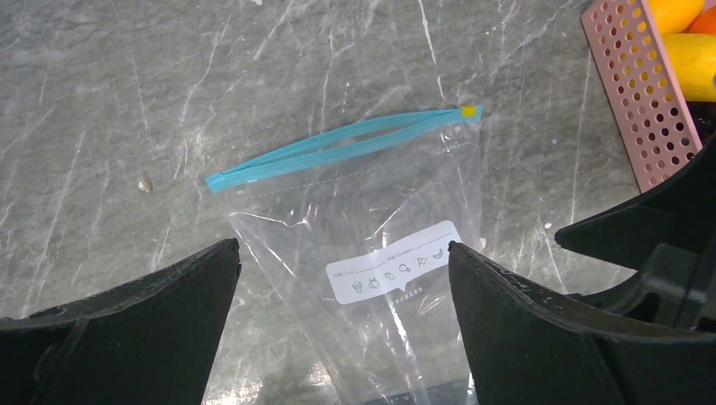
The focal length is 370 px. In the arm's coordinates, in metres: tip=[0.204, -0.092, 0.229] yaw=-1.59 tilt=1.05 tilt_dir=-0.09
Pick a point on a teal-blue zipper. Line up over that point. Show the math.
Teal-blue zipper: at (296, 156)
Spot straight below the gripper: (326, 256)
Gap right in the image ≈ -0.033 m
Gap up in the image ≈ 0.101 m
Image right, in the arm's axes = (cos(yaw), sin(yaw)) = (cos(-1.59), sin(-1.59)) = (-0.019, -1.000)
Image up, in the arm's axes = (-sin(yaw), cos(yaw)) = (1.000, -0.019)
Move = gap right * image right + gap up * image up = -0.033 * (-0.019, -1.000) + 0.101 * (1.000, -0.019) = (0.102, 0.031) m
Target = tip + move = (0.204, -0.092) + (0.102, 0.031) = (0.306, -0.061) m
Distance to move = sqrt(0.102^2 + 0.031^2) = 0.107 m
Lined up before moving (within 0.02 m)? 0.107 >= 0.02, so no
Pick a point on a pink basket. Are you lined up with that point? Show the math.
Pink basket: at (654, 122)
Spot straight below the gripper: (326, 256)
Gap right in the image ≈ 0.323 m
Gap up in the image ≈ 0.134 m
Image right, in the arm's axes = (cos(yaw), sin(yaw)) = (cos(-1.59), sin(-1.59)) = (-0.019, -1.000)
Image up, in the arm's axes = (-sin(yaw), cos(yaw)) = (1.000, -0.019)
Move = gap right * image right + gap up * image up = 0.323 * (-0.019, -1.000) + 0.134 * (1.000, -0.019) = (0.128, -0.326) m
Target = tip + move = (0.204, -0.092) + (0.128, -0.326) = (0.332, -0.418) m
Distance to move = sqrt(0.128^2 + (-0.326)^2) = 0.350 m
Lined up (within 0.02 m)? 0.350 >= 0.02, so no
